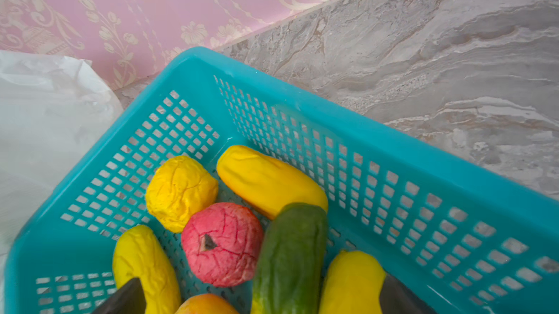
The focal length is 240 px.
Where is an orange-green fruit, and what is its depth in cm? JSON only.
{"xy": [266, 182], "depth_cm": 22.0}
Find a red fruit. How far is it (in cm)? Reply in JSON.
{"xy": [223, 232], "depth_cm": 20.2}
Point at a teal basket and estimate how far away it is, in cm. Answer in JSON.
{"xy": [491, 251], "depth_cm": 12.0}
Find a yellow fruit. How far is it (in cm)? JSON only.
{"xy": [183, 188], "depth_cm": 24.3}
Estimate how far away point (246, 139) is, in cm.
30.3
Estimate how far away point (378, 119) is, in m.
0.249
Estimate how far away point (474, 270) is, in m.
0.142
